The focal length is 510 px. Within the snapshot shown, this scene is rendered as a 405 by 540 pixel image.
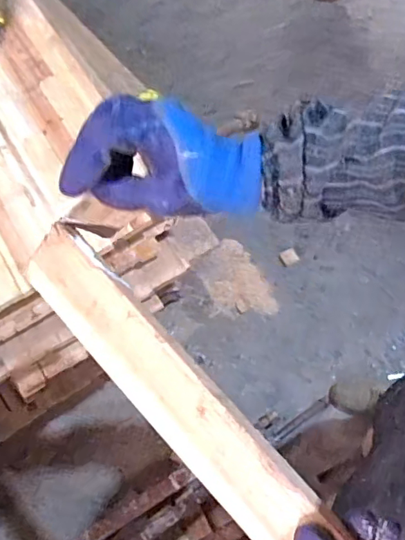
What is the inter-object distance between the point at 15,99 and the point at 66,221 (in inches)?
23.77

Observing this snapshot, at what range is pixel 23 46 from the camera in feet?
3.28

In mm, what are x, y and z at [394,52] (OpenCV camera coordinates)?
(591, -659, 1606)

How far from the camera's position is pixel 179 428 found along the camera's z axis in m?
0.38

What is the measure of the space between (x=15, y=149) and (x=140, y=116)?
1.986ft

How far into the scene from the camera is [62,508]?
115.9 cm

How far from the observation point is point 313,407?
1206mm

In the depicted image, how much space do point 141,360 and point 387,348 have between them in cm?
101.9

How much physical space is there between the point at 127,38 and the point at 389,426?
1.49m

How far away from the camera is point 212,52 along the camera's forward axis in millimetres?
1687

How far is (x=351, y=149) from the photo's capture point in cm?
36.5

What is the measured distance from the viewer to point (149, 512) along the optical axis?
43.57 inches

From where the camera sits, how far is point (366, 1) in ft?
5.47

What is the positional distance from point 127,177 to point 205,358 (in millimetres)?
952

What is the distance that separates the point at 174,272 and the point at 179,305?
49.7 cm

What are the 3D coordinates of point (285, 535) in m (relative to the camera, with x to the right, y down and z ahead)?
(0.058, 0.184, 0.340)

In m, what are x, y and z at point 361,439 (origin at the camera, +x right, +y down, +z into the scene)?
(0.362, 0.386, 1.124)

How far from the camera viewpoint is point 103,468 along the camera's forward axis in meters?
1.21
